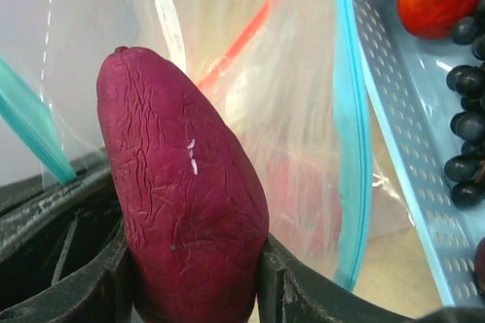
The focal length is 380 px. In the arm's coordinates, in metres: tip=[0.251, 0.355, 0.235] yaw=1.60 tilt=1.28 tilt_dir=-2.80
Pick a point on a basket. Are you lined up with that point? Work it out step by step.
Basket: pixel (406, 67)
Spot straight below the gripper: (404, 266)
Offset right in the image ≈ 0.027 m
Offset up in the image ≈ 0.157 m
Image right, in the arm's axes = (cos(yaw), sin(yaw)) = (cos(1.60), sin(1.60)) = (-0.029, 1.000)
Image up, in the arm's axes = (-sin(yaw), cos(yaw)) = (-1.000, -0.029)
Move = offset right × image right + offset up × image up = 0.027 × (-0.029, 1.000) + 0.157 × (-1.000, -0.029) = (-0.158, 0.022) m
Goal = tip + move = (0.251, 0.355) + (-0.158, 0.022) = (0.093, 0.377) m
Distance to move = √((-0.158)² + 0.022²) = 0.160 m
Lined up (within 0.02 m)? 0.160 ≥ 0.02, so no
